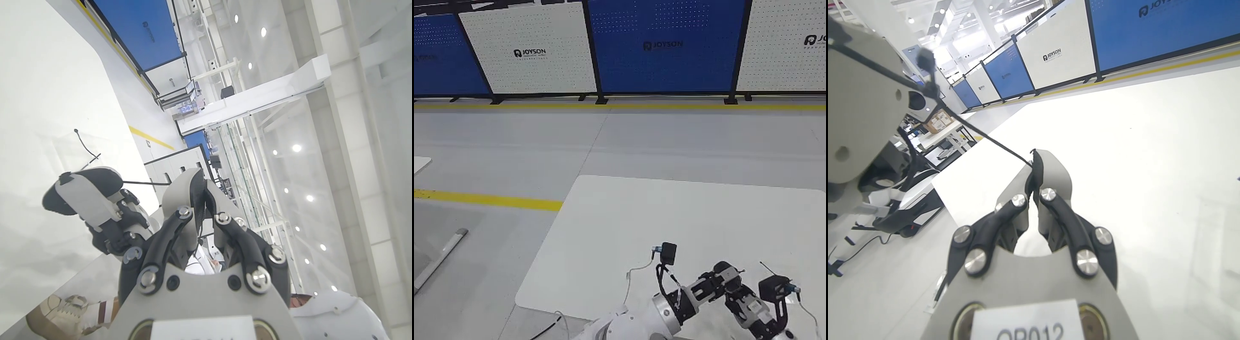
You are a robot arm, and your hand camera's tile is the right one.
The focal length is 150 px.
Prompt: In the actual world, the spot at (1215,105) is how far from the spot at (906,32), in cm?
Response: 409.4

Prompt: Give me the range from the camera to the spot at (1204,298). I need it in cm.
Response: 11.2

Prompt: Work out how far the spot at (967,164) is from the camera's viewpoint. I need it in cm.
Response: 48.3

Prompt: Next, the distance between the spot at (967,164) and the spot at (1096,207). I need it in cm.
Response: 43.8

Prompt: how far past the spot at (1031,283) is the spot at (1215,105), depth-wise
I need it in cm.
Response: 19.4

